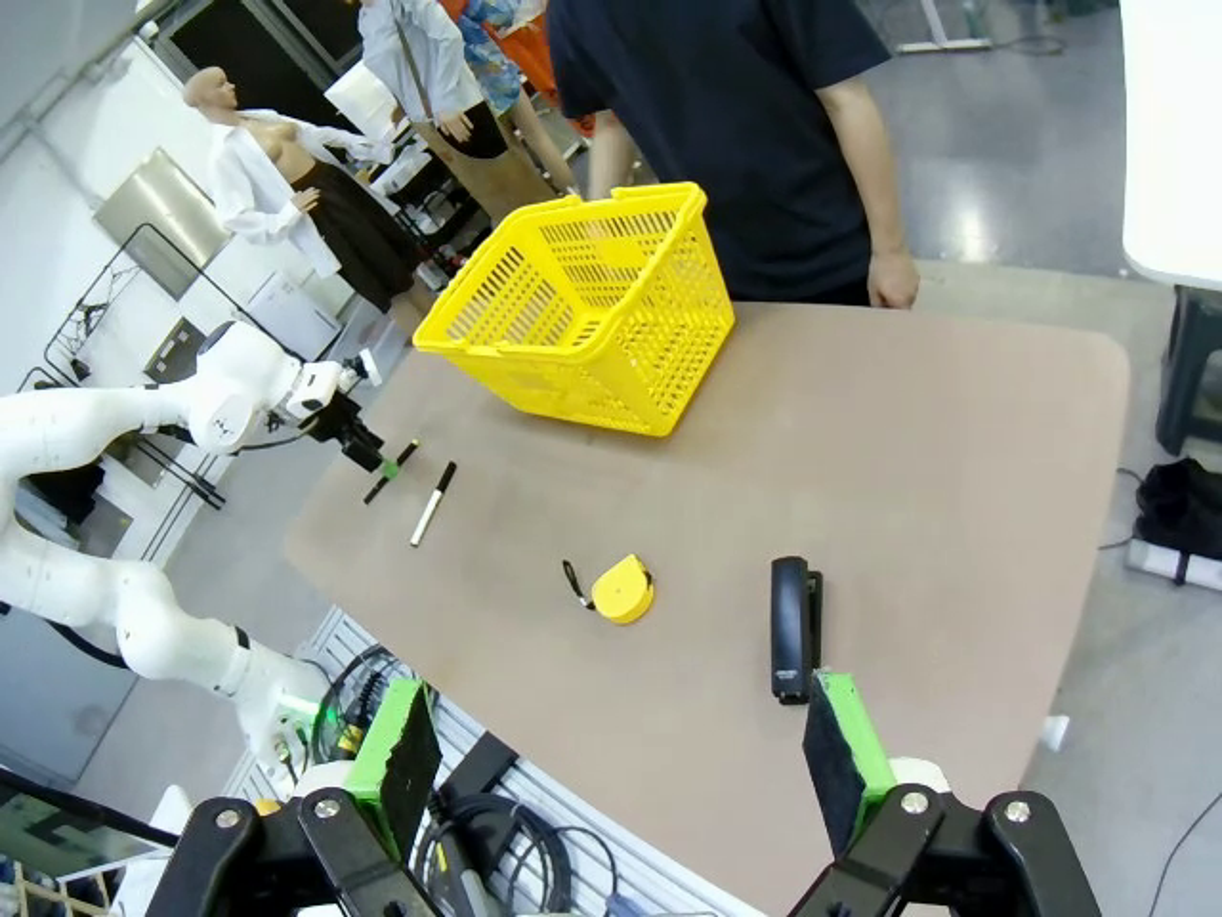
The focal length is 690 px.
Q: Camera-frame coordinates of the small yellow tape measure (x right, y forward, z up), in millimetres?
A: (10, 667, -121)
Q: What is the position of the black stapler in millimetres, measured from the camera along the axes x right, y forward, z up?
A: (148, 540, -89)
